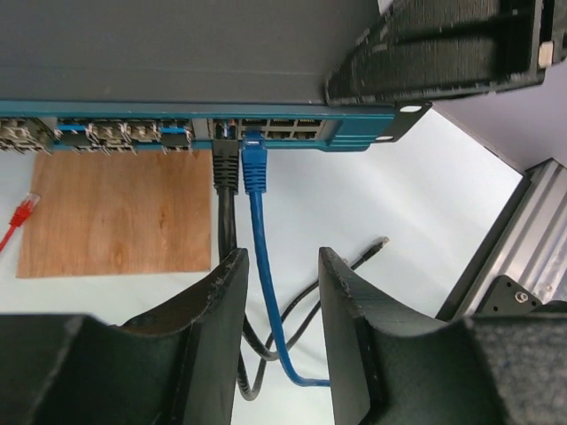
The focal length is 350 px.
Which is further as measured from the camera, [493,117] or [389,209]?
[493,117]

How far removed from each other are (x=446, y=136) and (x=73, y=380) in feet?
1.870

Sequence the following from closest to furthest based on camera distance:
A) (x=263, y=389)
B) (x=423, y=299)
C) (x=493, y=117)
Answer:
(x=263, y=389) → (x=423, y=299) → (x=493, y=117)

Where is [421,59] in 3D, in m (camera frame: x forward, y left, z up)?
(0.144, -0.057, 0.065)

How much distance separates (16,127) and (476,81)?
19.6 centimetres

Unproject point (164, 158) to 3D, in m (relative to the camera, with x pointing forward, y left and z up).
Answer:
(0.455, 0.161, 0.075)

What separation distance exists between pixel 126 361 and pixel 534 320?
4.8 cm

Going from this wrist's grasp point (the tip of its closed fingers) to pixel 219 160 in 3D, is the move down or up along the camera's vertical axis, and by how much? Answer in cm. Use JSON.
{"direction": "up", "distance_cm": 4.3}

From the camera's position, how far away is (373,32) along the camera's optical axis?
0.481 ft

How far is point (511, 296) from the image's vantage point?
45.7 cm

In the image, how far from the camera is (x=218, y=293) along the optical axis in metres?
0.093

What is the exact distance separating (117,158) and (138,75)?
1.093 ft

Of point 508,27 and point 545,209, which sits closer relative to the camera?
point 508,27

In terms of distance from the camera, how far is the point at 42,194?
426 millimetres

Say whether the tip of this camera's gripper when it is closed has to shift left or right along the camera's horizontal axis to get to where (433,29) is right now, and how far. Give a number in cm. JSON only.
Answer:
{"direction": "right", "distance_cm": 6.2}

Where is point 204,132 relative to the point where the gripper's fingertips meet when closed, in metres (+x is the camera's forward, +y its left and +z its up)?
(0.030, 0.041, 0.061)

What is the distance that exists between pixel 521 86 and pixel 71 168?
0.476 meters

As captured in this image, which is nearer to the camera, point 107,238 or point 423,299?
point 107,238

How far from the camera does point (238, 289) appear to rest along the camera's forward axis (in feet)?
0.382

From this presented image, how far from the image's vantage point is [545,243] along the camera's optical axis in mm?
492

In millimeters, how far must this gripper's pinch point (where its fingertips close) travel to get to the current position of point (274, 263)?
297

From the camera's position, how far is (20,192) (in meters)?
0.429

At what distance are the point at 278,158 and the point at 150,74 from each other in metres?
0.333

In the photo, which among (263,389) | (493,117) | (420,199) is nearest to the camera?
(263,389)

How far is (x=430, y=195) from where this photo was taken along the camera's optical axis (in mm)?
494

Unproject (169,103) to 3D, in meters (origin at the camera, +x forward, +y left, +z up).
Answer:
(0.153, 0.052, 0.050)

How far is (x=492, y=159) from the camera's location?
0.521 metres
